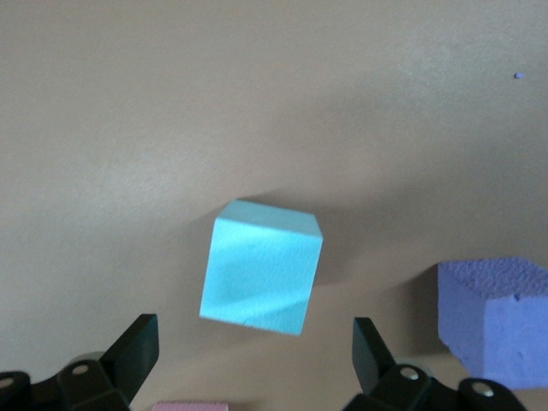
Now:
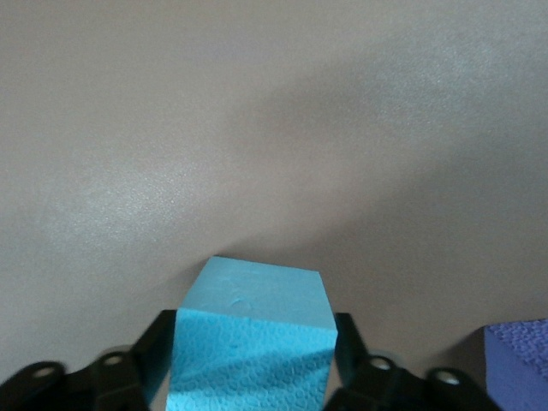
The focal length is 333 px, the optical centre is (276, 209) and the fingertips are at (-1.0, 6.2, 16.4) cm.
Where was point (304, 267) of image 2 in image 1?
[304, 211]
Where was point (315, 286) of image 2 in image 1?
[310, 221]
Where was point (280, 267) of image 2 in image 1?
[285, 210]
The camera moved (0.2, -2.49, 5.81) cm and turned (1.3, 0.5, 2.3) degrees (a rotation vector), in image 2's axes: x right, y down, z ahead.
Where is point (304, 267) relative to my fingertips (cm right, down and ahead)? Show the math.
In image 1: (304, 211)
Lens distortion: small
Corrected for the turn = (304, 211) rotated by (-1.3, -0.5, -2.3) degrees = (301, 217)
Shift in y = 217 - 267 = -50 px
Pixels from centre = 217 - 209 = 8 px
Depth = (focal length * move down - pixels from centre * move ahead) / shift = (333 * (-2.49) - 8 * 5.81) / (-50) = (-829.17 - 46.48) / (-50) = -875.65 / (-50) = 17.5 cm
Right of the camera = (x - centre x) * depth / focal length = (304 - 276) * 17.5 / 333 = 1.5 cm
Down from the camera = (y - centre y) * depth / focal length = (267 - 209) * 17.5 / 333 = 3.0 cm
Offset = (right, down, depth) - fingertips = (1.5, 3.0, 17.5) - (-1.0, 6.2, 16.4) = (2.5, -3.2, 1.1) cm
Between the fingers? no
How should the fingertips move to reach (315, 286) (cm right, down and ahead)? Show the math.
In image 1: (310, 221)
Lens distortion: small
Corrected for the turn = (310, 221) rotated by (-1.3, -0.5, -2.3) degrees = (308, 227)
Shift in y = 227 - 286 = -59 px
Pixels from centre = 227 - 209 = 18 px
Depth = (focal length * move down - pixels from centre * move ahead) / shift = (333 * (-2.49) - 18 * 5.81) / (-59) = (-829.17 - 104.58) / (-59) = -933.75 / (-59) = 15.8 cm
Right of the camera = (x - centre x) * depth / focal length = (315 - 276) * 15.8 / 333 = 1.9 cm
Down from the camera = (y - centre y) * depth / focal length = (286 - 209) * 15.8 / 333 = 3.7 cm
Offset = (right, down, depth) - fingertips = (1.9, 3.7, 15.8) - (-1.0, 6.2, 16.4) = (2.9, -2.5, -0.6) cm
Between the fingers? no
